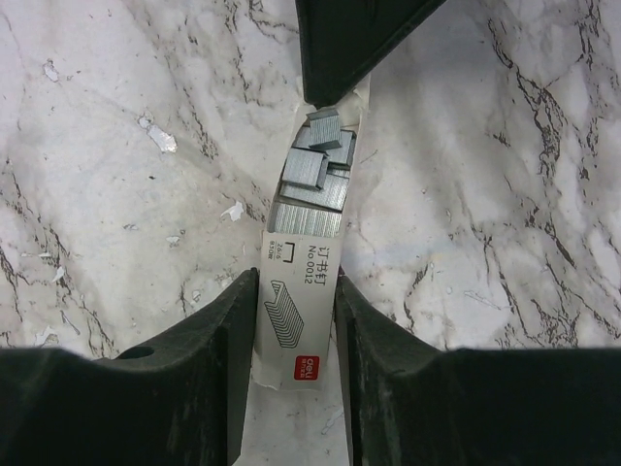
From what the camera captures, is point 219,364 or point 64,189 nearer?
point 219,364

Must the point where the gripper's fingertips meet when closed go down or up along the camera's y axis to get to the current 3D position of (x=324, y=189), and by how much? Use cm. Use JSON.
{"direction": "up", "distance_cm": 3.6}

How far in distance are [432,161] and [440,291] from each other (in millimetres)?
52

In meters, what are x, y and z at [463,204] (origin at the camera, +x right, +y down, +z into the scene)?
(0.060, -0.013, 0.153)

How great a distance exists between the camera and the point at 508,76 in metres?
0.15

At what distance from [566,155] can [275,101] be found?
120 millimetres

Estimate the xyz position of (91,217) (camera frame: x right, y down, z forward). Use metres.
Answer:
(-0.091, -0.007, 0.154)

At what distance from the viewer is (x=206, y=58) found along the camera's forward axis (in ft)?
0.51

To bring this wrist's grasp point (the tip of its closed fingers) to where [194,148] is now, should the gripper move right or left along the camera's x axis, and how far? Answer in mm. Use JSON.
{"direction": "left", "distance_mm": 42}

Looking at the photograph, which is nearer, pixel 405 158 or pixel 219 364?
pixel 219 364

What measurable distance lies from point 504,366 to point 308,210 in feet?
0.35

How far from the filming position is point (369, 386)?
2.85 inches

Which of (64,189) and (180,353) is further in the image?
(64,189)

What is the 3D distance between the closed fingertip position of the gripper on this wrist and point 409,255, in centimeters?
4.6

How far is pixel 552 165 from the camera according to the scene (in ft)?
0.50

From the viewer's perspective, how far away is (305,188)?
0.14 meters

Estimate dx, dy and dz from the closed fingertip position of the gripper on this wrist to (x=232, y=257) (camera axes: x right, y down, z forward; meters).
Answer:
(-0.027, -0.011, 0.005)

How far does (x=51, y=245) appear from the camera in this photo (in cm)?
15.5

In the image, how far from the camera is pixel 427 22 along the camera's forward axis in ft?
0.50

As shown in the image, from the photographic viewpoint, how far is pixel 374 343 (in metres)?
0.08

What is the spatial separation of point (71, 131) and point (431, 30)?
153 mm

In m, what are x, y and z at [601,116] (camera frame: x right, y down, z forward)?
(0.116, -0.048, 0.152)

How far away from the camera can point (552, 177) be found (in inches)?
5.99
